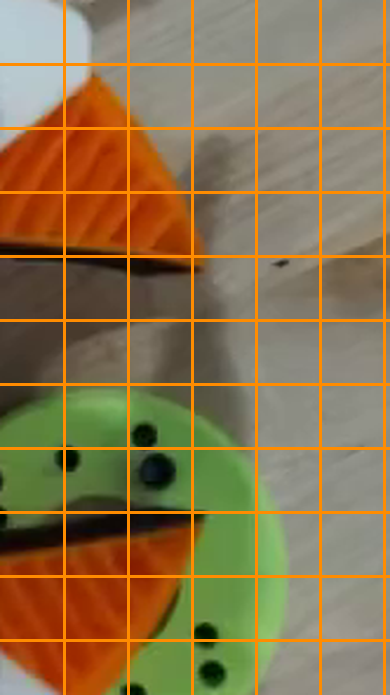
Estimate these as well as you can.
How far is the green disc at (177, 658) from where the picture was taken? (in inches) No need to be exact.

8

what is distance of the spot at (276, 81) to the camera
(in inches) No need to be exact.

9

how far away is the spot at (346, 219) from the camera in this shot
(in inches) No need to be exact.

9

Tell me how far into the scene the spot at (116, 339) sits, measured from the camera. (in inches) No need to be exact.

9

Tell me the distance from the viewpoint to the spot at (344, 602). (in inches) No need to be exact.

9

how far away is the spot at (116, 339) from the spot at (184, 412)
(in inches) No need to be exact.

1

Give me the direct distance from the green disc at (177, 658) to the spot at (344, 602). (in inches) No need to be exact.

2

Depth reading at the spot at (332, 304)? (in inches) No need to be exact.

9

